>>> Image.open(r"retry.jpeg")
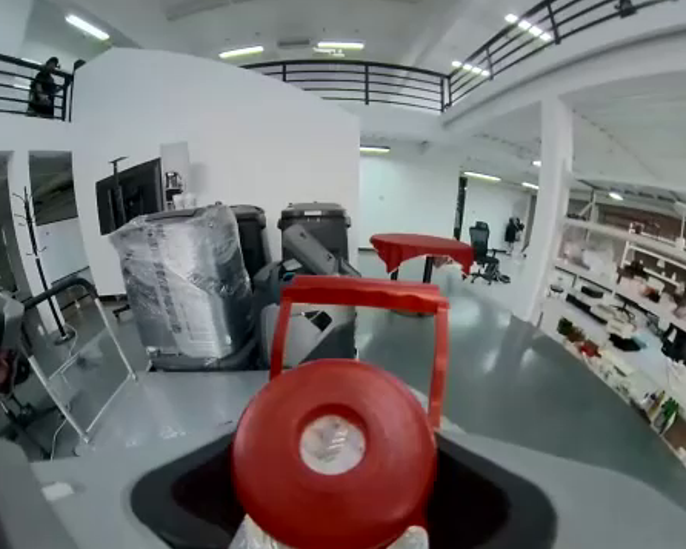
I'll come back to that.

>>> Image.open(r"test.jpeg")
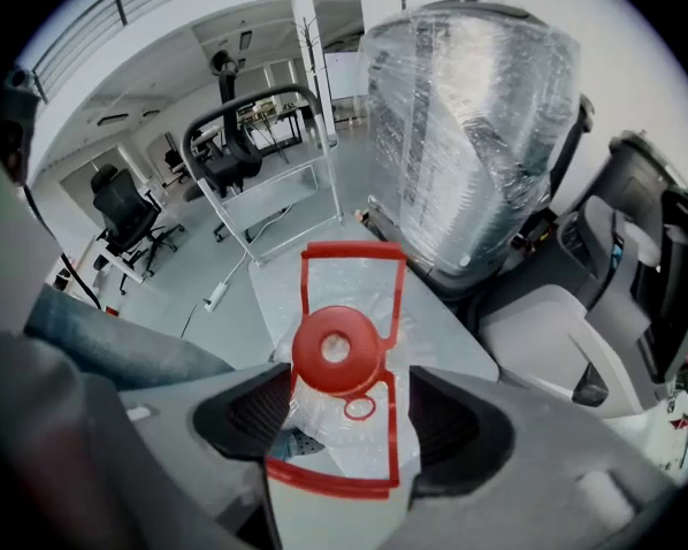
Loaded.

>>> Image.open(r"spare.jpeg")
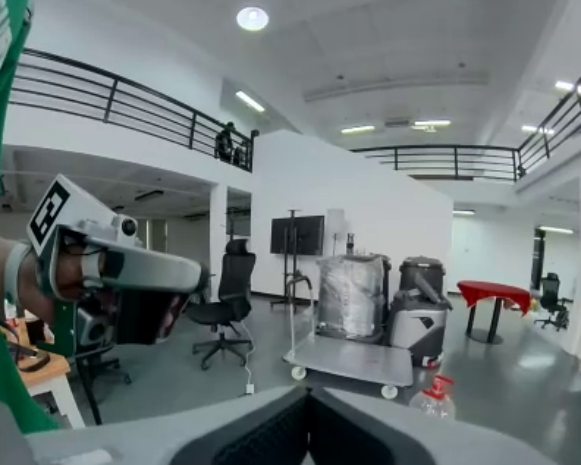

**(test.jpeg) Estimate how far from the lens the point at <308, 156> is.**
around 1.60 m

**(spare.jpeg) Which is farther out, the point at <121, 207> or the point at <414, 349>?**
the point at <121, 207>

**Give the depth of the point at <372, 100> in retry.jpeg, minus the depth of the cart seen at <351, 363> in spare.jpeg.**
2.20 m

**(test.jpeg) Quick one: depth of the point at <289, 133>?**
around 2.14 m

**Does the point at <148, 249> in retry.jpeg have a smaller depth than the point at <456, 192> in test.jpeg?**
no

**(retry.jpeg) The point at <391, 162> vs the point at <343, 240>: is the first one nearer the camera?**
no

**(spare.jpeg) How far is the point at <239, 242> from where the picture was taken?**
around 2.34 m

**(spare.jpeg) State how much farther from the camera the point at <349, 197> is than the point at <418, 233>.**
around 0.64 m

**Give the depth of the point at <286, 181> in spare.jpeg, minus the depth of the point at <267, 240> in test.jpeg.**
3.55 m

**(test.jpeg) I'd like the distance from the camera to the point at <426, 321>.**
around 0.60 m

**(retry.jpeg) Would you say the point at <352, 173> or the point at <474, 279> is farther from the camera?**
the point at <474, 279>

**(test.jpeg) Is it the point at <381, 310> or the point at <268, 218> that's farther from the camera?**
the point at <268, 218>

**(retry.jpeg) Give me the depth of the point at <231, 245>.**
around 1.32 m

